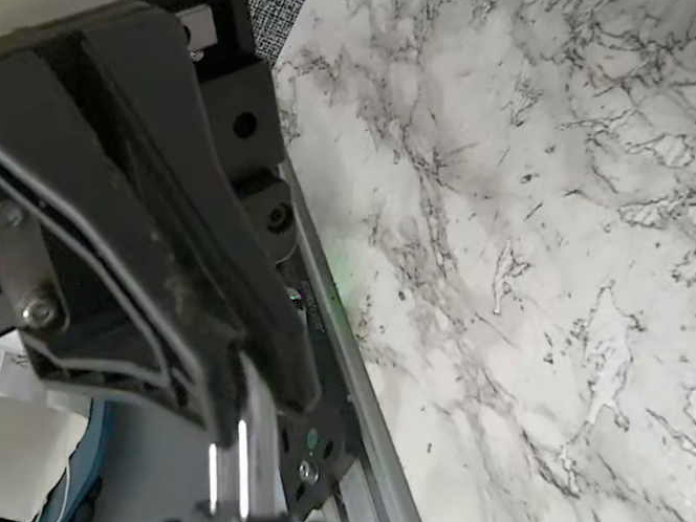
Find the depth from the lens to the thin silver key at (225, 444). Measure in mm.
Approximately 91mm.

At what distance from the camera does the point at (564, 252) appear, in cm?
Somewhere near 29.9cm.

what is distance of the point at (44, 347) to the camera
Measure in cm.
Depth: 13.8cm.

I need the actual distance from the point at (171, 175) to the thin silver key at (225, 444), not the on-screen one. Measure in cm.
About 4.1cm apart.

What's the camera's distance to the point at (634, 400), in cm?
I'd estimate 26.1cm.

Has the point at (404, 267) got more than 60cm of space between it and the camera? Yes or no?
No.

